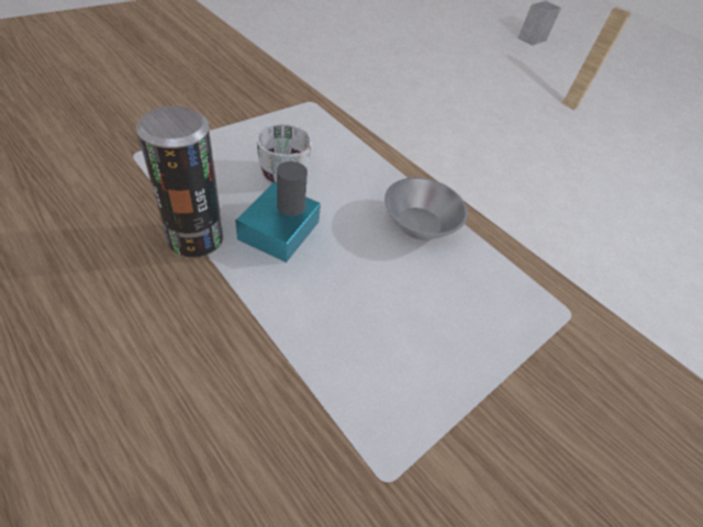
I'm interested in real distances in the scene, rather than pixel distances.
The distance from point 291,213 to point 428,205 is 16.6 centimetres.
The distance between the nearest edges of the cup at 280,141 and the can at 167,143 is 8.1 centimetres.
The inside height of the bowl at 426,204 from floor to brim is 2.7 centimetres.
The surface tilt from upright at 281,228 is 90 deg.
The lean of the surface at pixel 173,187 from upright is 0 deg.
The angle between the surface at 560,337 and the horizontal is 1 deg.
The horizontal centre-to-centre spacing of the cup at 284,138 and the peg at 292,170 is 8.4 centimetres.
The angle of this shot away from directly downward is 41 deg.
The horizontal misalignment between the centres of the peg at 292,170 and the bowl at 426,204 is 14.5 centimetres.
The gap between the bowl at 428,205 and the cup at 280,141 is 9.5 centimetres.
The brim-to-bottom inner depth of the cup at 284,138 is 4.8 centimetres.
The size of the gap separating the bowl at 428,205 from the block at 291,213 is 6.8 centimetres.
